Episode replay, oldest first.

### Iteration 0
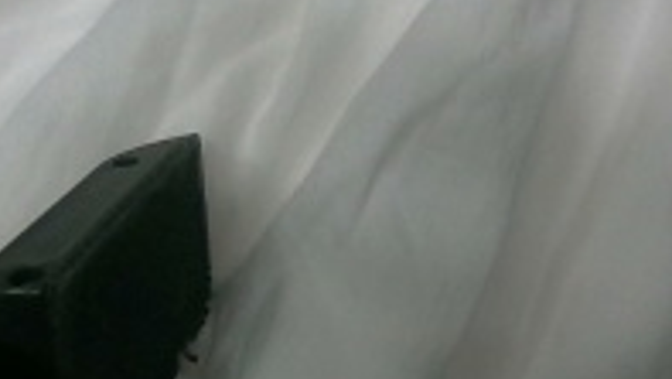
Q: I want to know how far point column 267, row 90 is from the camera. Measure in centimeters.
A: approximately 13 cm
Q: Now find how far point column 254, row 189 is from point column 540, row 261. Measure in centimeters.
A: approximately 5 cm

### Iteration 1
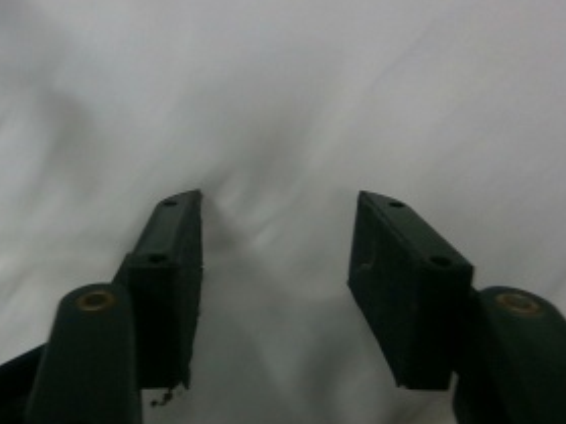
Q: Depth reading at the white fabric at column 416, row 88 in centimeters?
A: approximately 16 cm
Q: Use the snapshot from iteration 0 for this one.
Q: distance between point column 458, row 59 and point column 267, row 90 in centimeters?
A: approximately 3 cm
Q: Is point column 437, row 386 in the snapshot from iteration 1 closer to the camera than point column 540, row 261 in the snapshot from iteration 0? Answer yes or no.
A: yes
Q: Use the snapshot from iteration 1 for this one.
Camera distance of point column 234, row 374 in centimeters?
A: approximately 12 cm
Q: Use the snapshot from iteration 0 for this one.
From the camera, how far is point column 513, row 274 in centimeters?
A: approximately 11 cm
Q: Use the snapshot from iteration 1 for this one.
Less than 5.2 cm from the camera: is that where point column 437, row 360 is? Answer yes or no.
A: no
